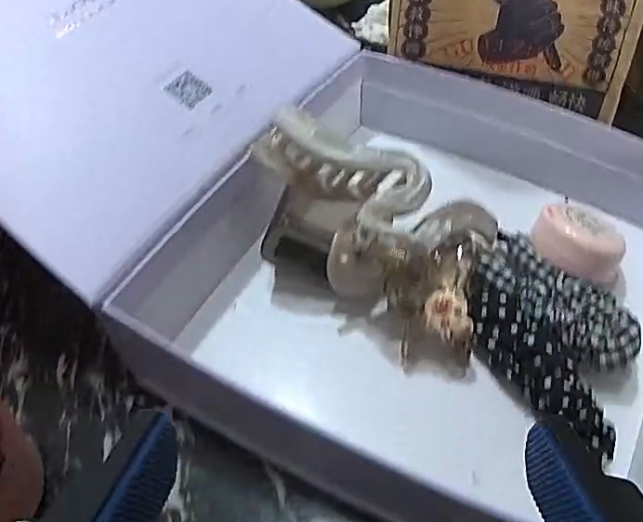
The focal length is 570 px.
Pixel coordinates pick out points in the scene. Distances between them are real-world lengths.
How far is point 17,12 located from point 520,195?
1.005 ft

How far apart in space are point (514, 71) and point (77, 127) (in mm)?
249

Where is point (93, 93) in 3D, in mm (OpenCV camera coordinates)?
(-110, -80, 251)

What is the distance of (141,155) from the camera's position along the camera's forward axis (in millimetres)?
246

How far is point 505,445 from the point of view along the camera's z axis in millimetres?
225

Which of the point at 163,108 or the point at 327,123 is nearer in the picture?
the point at 163,108

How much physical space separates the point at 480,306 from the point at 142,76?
0.197 m

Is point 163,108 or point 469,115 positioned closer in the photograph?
point 163,108

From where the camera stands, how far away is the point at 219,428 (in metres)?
0.237

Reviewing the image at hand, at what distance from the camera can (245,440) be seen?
23.2 centimetres

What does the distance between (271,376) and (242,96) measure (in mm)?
140

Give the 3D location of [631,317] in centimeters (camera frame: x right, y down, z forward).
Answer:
(14.0, 2.5, 23.1)

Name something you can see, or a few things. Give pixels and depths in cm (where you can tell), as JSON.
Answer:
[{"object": "round pink tin", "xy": [580, 242], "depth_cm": 25.3}, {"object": "small gold clip", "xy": [437, 309], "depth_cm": 23.9}, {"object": "black-and-white scrunchie", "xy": [544, 325], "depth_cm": 24.0}, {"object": "open lilac box", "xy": [200, 344]}]

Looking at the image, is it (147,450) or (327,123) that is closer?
(147,450)

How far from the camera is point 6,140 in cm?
22.5

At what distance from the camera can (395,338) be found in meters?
0.263

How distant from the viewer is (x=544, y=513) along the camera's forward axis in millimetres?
100

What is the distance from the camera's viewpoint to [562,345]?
235 millimetres
